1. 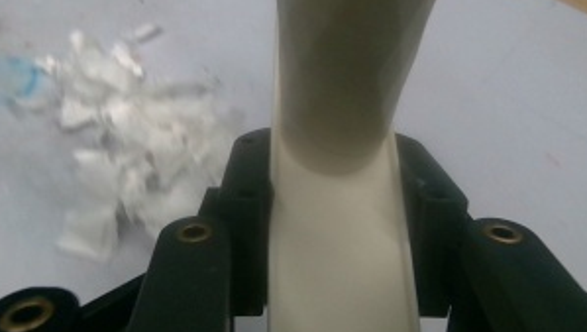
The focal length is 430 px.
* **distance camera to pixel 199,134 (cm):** 24.7
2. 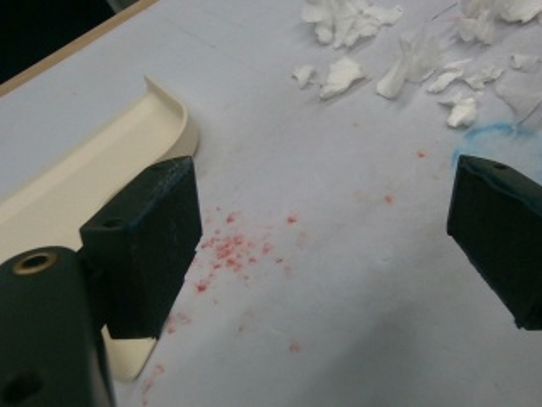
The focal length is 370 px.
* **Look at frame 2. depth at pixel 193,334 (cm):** 15.7
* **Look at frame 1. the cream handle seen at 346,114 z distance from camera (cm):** 8.3
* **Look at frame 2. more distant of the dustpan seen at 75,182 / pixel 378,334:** dustpan seen at 75,182
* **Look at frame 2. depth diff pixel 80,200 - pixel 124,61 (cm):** -10.3
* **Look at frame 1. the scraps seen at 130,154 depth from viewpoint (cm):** 23.5
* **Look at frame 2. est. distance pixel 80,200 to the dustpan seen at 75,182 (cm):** 2.0
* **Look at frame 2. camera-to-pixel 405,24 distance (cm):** 23.4
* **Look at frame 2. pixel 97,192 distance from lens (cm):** 23.6
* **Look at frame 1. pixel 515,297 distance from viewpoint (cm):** 5.8
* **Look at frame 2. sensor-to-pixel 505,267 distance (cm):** 8.2
